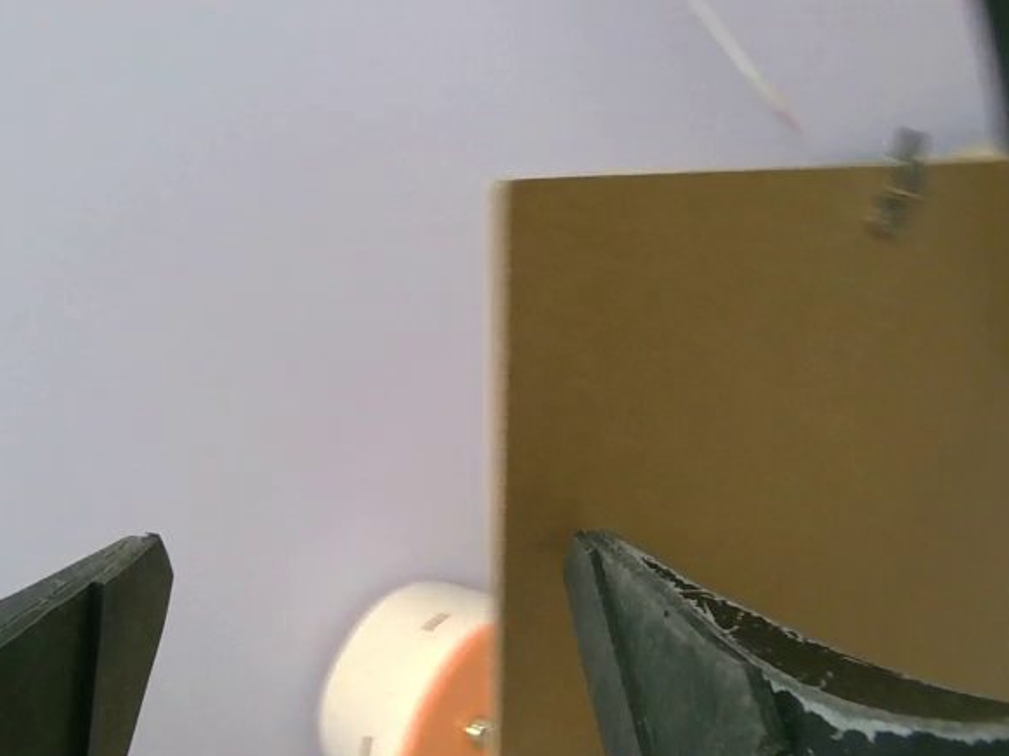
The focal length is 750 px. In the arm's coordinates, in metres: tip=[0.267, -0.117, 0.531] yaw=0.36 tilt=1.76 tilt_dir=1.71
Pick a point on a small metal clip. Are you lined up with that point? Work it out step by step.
Small metal clip: at (900, 195)
Going straight down, the gripper lands at: (515, 650)
Gap right in the picture ≈ 0.121 m
Gap up in the picture ≈ 0.049 m
Picture right, in the arm's axes = (cos(yaw), sin(yaw)) = (cos(0.36), sin(0.36)) = (0.936, 0.352)
Picture up, in the arm's axes = (-sin(yaw), cos(yaw)) = (-0.352, 0.936)
Move = gap right · picture right + gap up · picture up = 0.121 · (0.936, 0.352) + 0.049 · (-0.352, 0.936) = (0.096, 0.088) m
Target = tip + move = (0.267, -0.117) + (0.096, 0.088) = (0.363, -0.029) m
Distance to move = √(0.096² + 0.088²) = 0.130 m
Lined up (within 0.02 m)? 0.130 ≥ 0.02, so no
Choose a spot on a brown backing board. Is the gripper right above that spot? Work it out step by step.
Brown backing board: at (782, 411)
Going straight down, the gripper lands at: (515, 650)
Gap right in the picture ≈ 0.073 m
Gap up in the picture ≈ 0.029 m
Picture right, in the arm's axes = (cos(yaw), sin(yaw)) = (cos(0.36), sin(0.36)) = (0.936, 0.352)
Picture up, in the arm's axes = (-sin(yaw), cos(yaw)) = (-0.352, 0.936)
Move = gap right · picture right + gap up · picture up = 0.073 · (0.936, 0.352) + 0.029 · (-0.352, 0.936) = (0.058, 0.053) m
Target = tip + move = (0.267, -0.117) + (0.058, 0.053) = (0.325, -0.064) m
Distance to move = √(0.058² + 0.053²) = 0.079 m
Lined up (within 0.02 m)? 0.079 ≥ 0.02, so no
